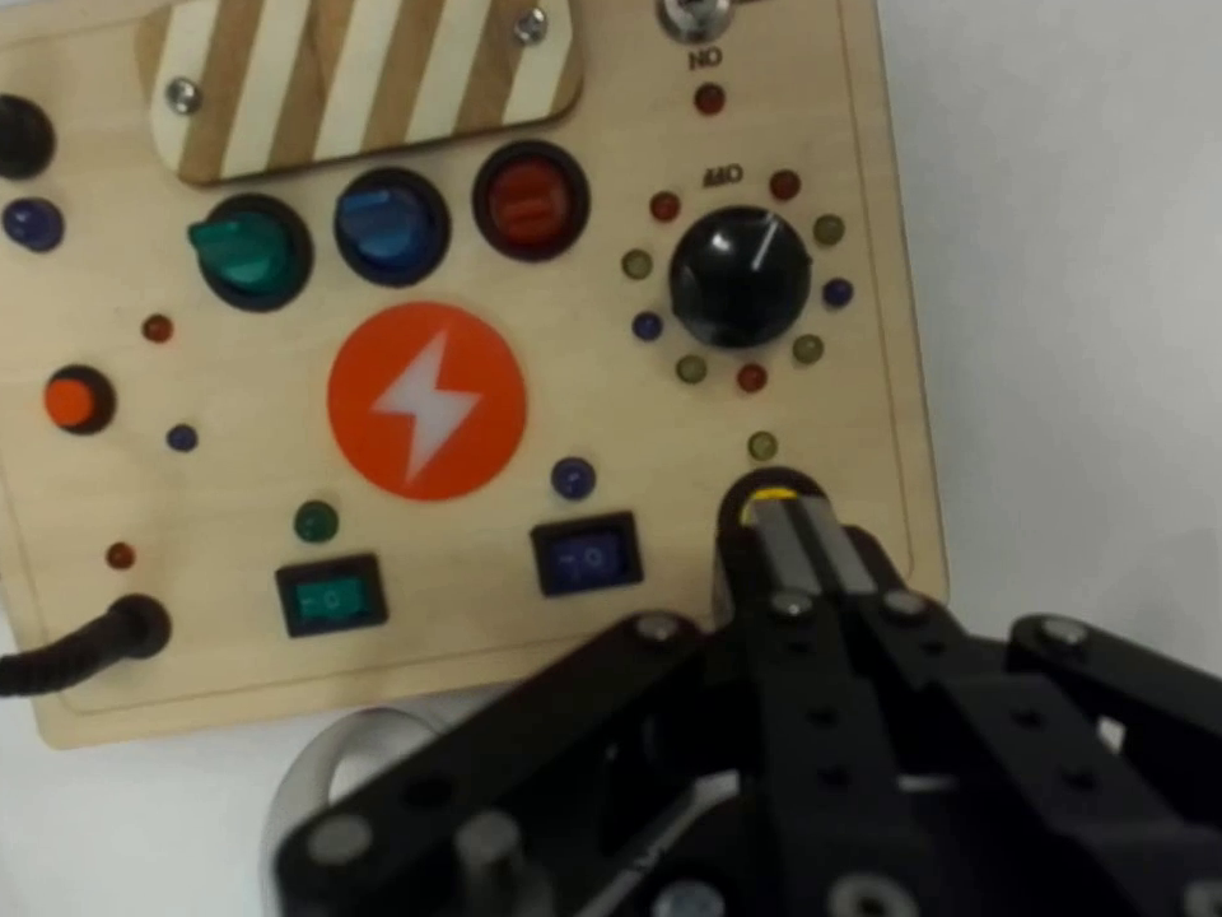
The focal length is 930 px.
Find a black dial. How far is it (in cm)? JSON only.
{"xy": [741, 265], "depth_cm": 17.1}
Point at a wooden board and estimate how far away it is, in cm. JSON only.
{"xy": [33, 313], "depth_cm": 18.9}
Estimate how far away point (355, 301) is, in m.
0.186
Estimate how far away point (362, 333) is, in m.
0.185
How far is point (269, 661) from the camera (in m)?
0.198
